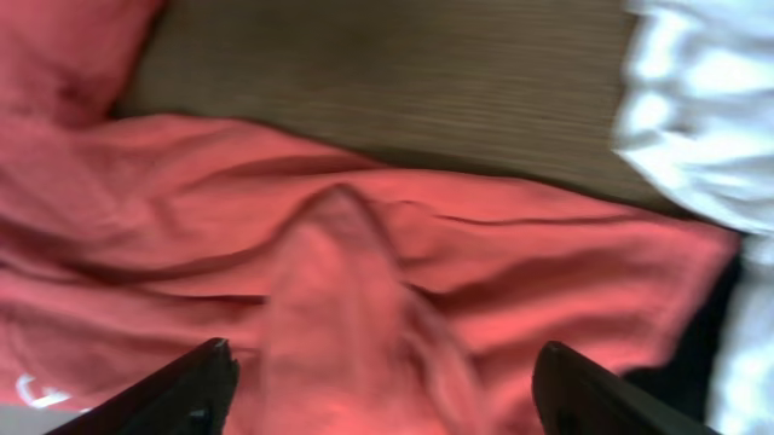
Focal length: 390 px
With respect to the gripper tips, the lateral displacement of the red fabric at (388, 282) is 0.2 cm right.
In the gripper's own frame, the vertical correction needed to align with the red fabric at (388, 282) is 5.8 cm down.
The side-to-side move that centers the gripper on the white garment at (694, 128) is 14.1 cm right.
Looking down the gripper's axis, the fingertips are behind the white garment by 10.7 cm.
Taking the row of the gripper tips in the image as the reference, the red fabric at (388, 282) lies above it.
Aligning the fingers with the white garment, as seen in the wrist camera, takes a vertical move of 3.4 cm up.
